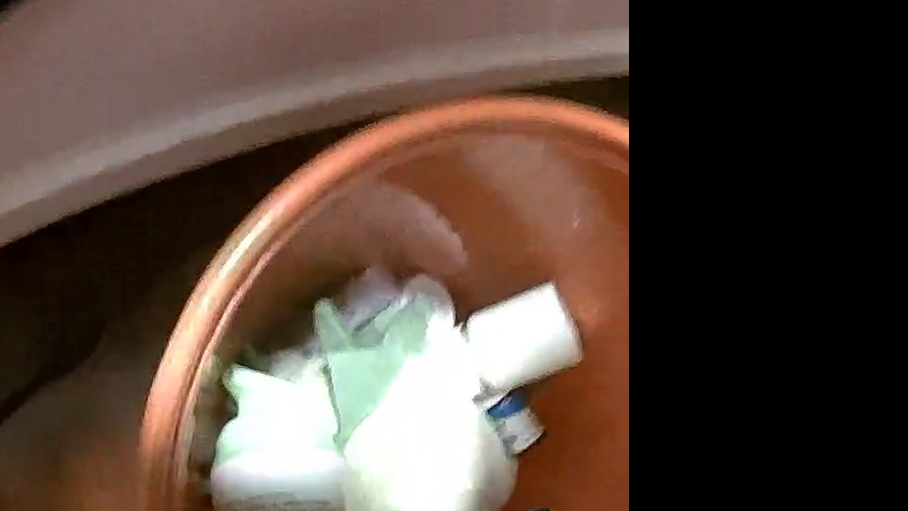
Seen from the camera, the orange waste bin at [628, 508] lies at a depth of 0.234 m.
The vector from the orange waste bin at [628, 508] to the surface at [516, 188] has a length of 0.170 m.
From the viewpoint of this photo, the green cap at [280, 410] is 0.195 m away.
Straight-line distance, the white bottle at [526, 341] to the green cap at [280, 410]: 0.124 m.
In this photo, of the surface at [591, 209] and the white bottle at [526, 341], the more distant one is the white bottle at [526, 341].
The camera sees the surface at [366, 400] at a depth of 0.212 m.
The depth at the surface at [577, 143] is 0.163 m.
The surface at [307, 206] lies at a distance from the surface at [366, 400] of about 0.100 m.
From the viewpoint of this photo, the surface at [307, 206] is 0.140 m away.
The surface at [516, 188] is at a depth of 0.200 m.
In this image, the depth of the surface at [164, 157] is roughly 0.275 m.
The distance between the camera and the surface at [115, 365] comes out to 0.379 m.
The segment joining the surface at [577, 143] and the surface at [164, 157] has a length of 0.189 m.
